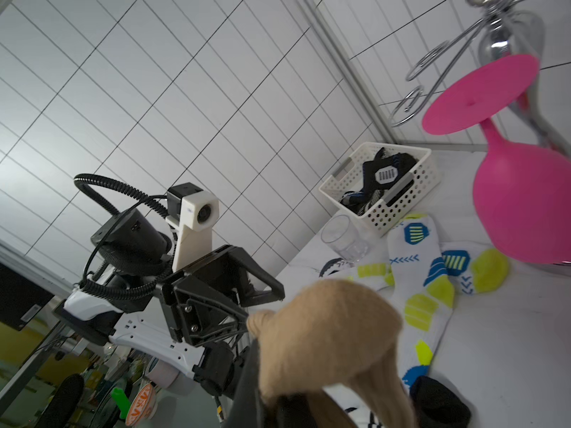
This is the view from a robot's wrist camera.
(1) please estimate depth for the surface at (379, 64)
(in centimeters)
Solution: 65.7 centimeters
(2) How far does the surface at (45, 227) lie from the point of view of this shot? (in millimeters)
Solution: 636 millimeters
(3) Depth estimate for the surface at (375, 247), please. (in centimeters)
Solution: 59.3 centimeters
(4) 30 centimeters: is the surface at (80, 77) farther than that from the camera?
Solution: yep
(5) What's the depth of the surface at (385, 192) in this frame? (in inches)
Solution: 23.0 inches
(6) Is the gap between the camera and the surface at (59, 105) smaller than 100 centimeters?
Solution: yep
